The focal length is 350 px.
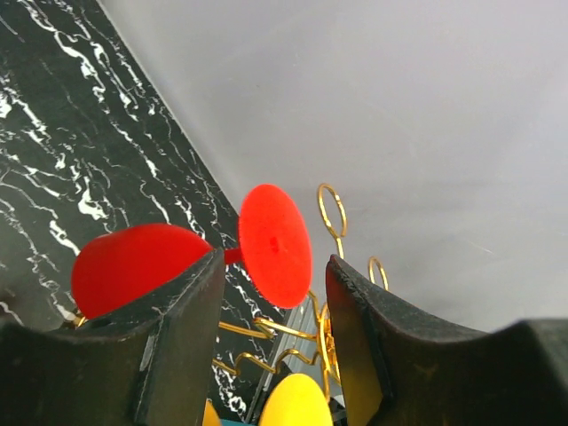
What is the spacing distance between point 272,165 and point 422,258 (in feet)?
1.10

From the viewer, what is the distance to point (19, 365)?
0.124 ft

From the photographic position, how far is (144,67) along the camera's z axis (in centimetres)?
57.3

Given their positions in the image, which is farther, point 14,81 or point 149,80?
point 149,80

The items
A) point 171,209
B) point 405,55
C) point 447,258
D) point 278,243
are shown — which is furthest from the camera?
point 447,258

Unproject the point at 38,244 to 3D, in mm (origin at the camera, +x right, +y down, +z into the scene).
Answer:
(-260, 32, 374)

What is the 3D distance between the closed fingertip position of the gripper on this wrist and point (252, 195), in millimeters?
57

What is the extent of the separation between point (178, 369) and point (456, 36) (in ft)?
1.69

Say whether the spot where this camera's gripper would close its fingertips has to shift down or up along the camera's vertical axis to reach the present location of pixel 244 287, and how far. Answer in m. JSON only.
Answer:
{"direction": "down", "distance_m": 0.115}

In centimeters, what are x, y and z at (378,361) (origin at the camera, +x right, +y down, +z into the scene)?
(2.0, 2.9, 6.9)

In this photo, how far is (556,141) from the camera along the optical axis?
0.47 meters

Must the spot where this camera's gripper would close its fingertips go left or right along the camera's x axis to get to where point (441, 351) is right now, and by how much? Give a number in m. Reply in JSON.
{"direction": "right", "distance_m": 0.023}

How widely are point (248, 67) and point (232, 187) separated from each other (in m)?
0.23

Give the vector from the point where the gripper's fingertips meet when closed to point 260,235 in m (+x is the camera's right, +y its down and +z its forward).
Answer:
(-0.008, -0.008, 0.045)

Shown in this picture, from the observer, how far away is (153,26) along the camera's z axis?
22.24 inches

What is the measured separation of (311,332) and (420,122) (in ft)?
1.72

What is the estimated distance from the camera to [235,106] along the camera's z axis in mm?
594

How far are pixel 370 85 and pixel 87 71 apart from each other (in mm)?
402

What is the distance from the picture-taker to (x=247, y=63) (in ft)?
1.80

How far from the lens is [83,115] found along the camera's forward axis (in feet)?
1.50

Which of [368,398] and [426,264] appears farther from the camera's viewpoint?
[426,264]

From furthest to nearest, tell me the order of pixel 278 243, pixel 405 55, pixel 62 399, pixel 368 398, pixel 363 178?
1. pixel 363 178
2. pixel 405 55
3. pixel 278 243
4. pixel 368 398
5. pixel 62 399

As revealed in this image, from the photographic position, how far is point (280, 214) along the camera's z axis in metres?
0.22

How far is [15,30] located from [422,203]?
621mm

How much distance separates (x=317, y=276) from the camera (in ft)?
2.57

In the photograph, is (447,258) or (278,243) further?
(447,258)

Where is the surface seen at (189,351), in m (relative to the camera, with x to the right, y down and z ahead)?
(-0.024, 0.036, 0.093)
